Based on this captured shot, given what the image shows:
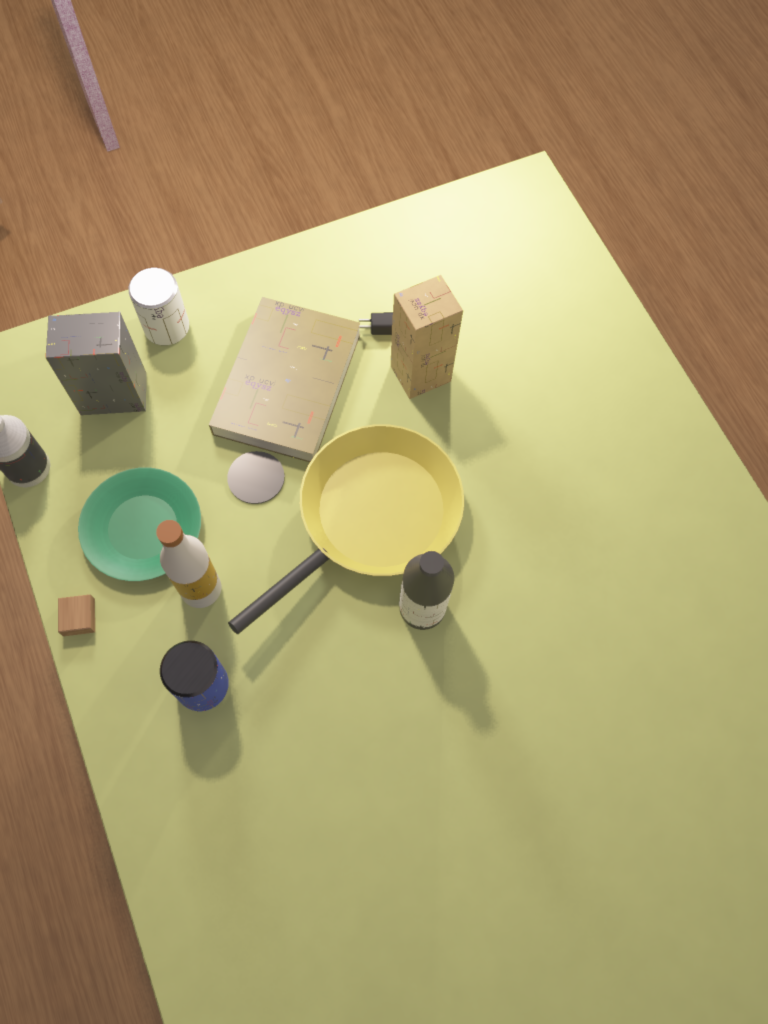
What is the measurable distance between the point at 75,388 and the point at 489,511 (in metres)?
0.641

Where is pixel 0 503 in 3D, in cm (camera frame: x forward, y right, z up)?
(219.0, -92.3, 2.0)

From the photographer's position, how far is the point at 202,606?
130.1cm

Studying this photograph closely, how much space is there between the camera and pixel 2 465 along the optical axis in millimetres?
1300

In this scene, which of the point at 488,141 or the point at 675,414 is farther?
the point at 488,141

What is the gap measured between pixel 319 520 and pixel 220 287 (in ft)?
1.487

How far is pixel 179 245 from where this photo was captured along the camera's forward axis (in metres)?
2.484

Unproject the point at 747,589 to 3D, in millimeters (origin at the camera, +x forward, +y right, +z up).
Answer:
(1333, 532, -113)

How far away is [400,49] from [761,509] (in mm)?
2044

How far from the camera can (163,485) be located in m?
1.363

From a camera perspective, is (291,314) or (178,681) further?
(291,314)

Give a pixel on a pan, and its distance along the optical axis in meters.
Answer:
(371, 507), 1.366 meters

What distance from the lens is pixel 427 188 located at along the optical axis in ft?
8.443

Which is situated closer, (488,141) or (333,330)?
(333,330)

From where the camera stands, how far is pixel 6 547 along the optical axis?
84.59 inches

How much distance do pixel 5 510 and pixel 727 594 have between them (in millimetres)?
1653

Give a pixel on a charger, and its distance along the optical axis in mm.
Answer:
(379, 323), 1460 mm

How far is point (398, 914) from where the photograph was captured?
1.161 meters

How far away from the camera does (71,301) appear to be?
2.409 metres
